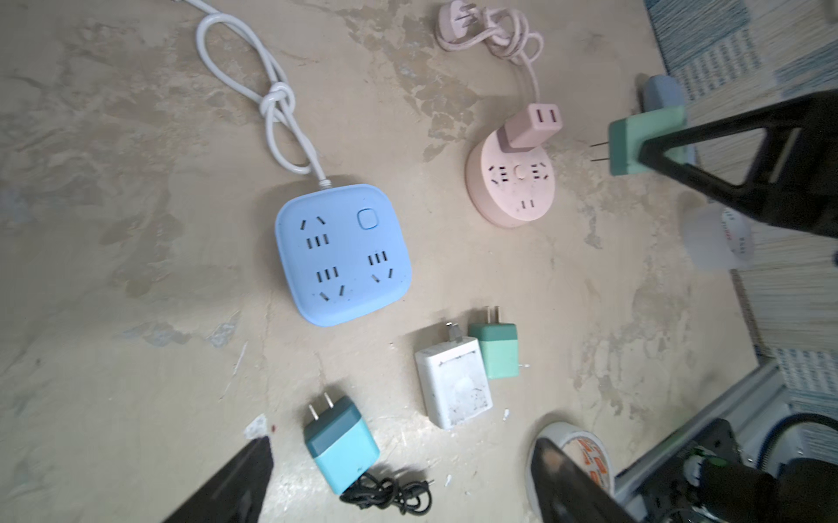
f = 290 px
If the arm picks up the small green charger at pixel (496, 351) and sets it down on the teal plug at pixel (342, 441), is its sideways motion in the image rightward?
no
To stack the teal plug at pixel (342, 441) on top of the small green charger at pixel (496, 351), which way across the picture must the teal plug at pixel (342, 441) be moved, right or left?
right
